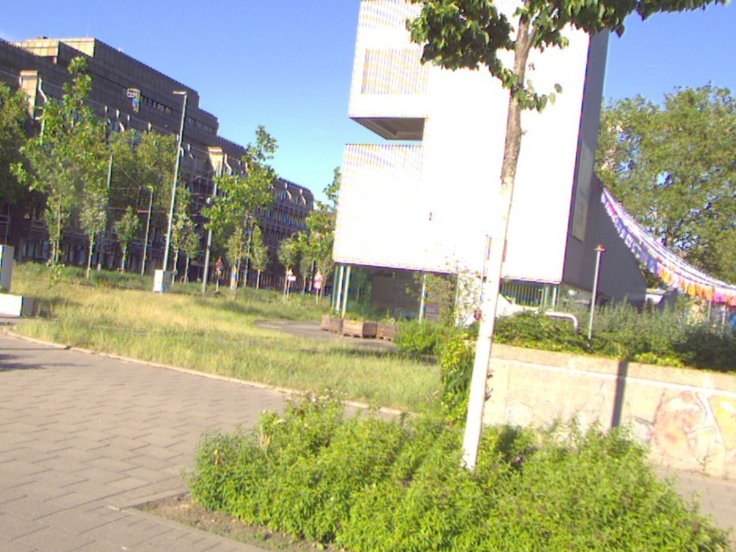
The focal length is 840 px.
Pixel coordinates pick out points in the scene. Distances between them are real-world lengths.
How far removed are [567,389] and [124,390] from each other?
4573 millimetres

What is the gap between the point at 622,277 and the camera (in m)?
49.6

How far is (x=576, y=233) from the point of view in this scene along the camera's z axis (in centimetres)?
3395

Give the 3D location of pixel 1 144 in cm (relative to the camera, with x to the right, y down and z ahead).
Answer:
(-3496, -1210, 7600)

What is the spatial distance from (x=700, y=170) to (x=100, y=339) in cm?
6342

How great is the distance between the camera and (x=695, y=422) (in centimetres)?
844

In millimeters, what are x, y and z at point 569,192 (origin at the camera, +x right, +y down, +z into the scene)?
(7384, -2982, 32710)

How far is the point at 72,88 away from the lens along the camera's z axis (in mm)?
25374

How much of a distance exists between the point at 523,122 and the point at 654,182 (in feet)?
231

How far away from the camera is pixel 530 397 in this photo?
29.6 ft

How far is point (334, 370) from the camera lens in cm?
1293

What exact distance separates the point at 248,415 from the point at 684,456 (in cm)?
421

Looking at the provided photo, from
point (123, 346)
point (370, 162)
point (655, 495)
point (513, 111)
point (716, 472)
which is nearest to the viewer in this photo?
point (655, 495)

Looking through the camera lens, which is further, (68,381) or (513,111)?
(68,381)

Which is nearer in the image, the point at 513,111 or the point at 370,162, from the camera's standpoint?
the point at 513,111

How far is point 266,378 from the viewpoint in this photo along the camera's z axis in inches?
416

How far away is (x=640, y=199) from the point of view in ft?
242

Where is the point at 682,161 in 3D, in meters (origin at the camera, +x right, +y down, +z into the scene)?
(24.12, -8.57, 69.41)

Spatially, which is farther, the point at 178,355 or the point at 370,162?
the point at 370,162

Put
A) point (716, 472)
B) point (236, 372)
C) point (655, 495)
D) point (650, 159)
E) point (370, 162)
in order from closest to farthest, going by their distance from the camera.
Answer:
point (655, 495)
point (716, 472)
point (236, 372)
point (370, 162)
point (650, 159)

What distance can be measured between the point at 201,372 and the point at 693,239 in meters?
79.3

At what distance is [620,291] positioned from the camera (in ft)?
163

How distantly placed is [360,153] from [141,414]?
29.3m
